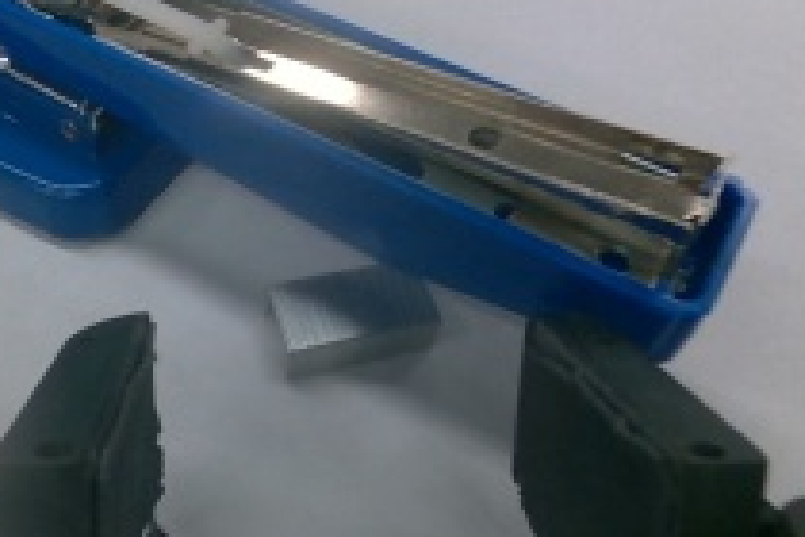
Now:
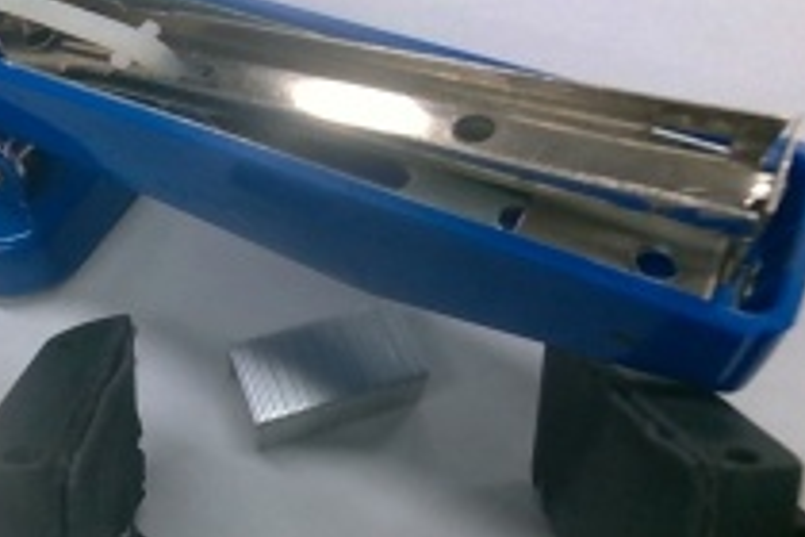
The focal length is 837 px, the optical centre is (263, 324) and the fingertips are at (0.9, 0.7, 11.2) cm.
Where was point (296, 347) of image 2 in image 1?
[327, 291]
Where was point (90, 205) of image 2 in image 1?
[151, 162]
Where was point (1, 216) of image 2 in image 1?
[74, 166]
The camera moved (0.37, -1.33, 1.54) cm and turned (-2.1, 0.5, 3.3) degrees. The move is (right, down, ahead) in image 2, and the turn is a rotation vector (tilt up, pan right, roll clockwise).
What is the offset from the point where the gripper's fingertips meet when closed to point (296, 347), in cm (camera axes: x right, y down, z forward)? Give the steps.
Match in image 1: (327, 291)
Lens distortion: small
Without the rotation = (327, 291) rotated by (2.1, -0.5, -3.3) degrees = (317, 257)
Parallax in y = 257 - 347 = -90 px
Pixels from centre = 257 - 324 = -67 px
Depth = (focal length × move down - pixels from centre × move ahead) / parallax = (837 × (-1.33) - (-67) × 1.54) / (-90) = (-1113.21 - (-103.18)) / (-90) = -1010.03 / (-90) = 11.2 cm
Right of the camera = (x - centre x) × depth / focal length = (296 - 263) × 11.2 / 837 = 0.4 cm
Down from the camera = (y - centre y) × depth / focal length = (347 - 324) × 11.2 / 837 = 0.3 cm
Offset = (right, down, depth) - fingertips = (0.4, 0.3, 11.2) - (0.9, 0.7, 11.2) = (-0.5, -0.4, 0.0) cm
Is that point where the fingertips would close? yes
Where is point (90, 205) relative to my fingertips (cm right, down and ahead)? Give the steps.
Match in image 1: (151, 162)
Lens distortion: small
Without the rotation = (151, 162) rotated by (2.1, -0.5, -3.3) degrees = (133, 137)
Parallax in y = 137 - 205 = -68 px
Pixels from centre = 137 - 324 = -187 px
Depth = (focal length × move down - pixels from centre × move ahead) / parallax = (837 × (-1.33) - (-187) × 1.54) / (-68) = (-1113.21 - (-287.98)) / (-68) = -825.23 / (-68) = 12.1 cm
Right of the camera = (x - centre x) × depth / focal length = (90 - 263) × 12.1 / 837 = -2.5 cm
Down from the camera = (y - centre y) × depth / focal length = (205 - 324) × 12.1 / 837 = -1.7 cm
Offset = (right, down, depth) - fingertips = (-2.5, -1.7, 12.1) - (0.9, 0.7, 11.2) = (-3.4, -2.4, 0.9) cm
Is that point where the fingertips would close? no
